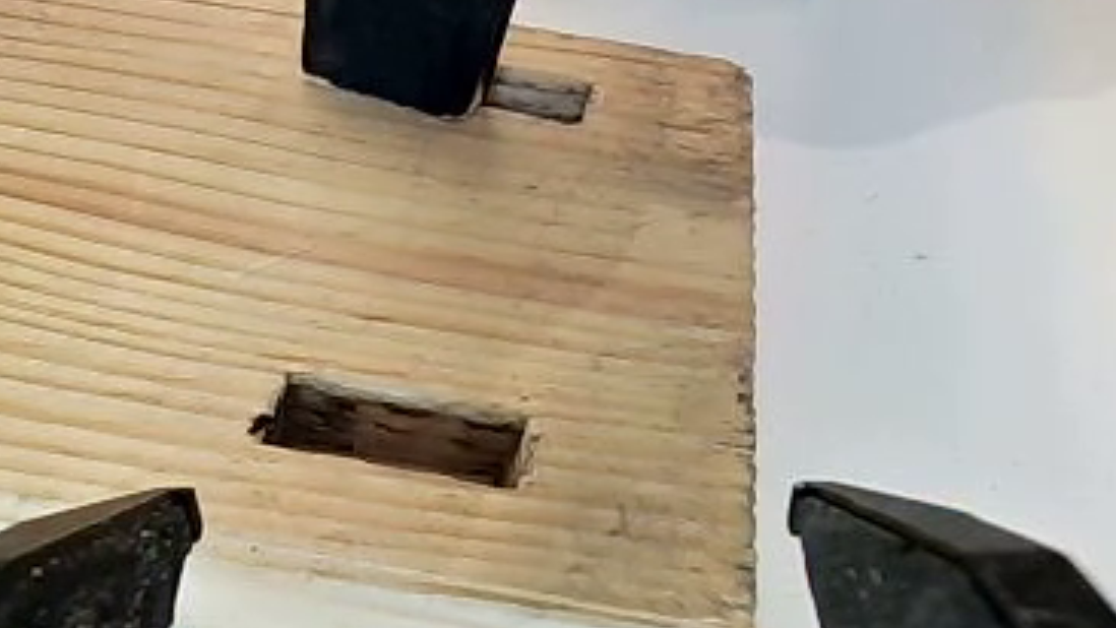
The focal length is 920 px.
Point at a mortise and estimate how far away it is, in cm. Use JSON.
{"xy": [455, 440], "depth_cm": 14.2}
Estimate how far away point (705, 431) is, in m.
0.141
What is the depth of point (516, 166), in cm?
17.7
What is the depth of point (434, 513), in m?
0.129
